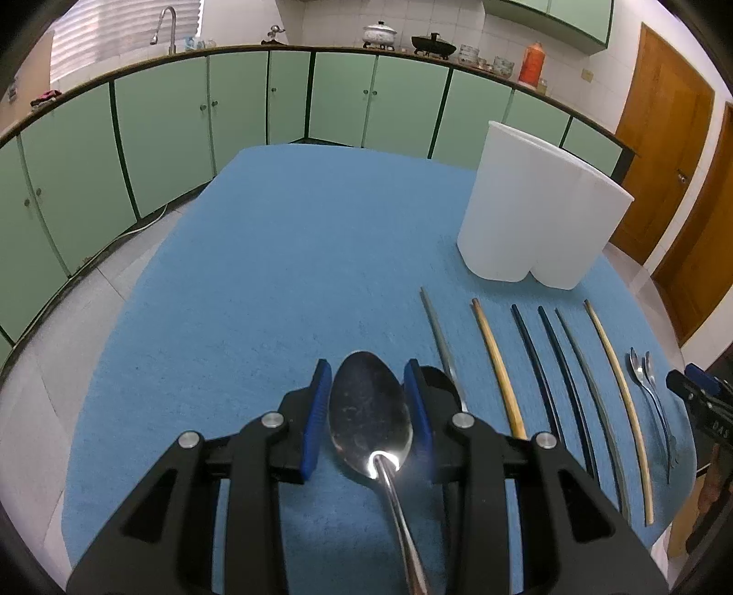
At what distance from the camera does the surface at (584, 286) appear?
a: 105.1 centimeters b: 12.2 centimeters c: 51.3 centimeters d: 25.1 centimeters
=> d
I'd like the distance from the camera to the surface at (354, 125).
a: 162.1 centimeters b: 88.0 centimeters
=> a
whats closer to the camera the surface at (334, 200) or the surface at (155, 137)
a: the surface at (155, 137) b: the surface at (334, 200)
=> b
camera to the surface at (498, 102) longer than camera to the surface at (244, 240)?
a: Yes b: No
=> a
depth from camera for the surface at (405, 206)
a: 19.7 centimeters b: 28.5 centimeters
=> b
